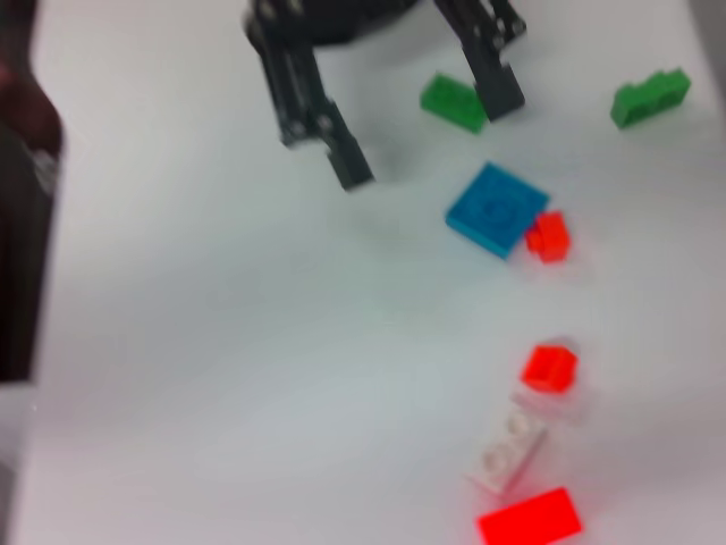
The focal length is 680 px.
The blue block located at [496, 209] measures 3.0 cm across.
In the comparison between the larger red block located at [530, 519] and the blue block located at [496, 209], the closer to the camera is the larger red block.
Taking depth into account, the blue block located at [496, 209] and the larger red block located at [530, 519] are 12.1 cm apart.
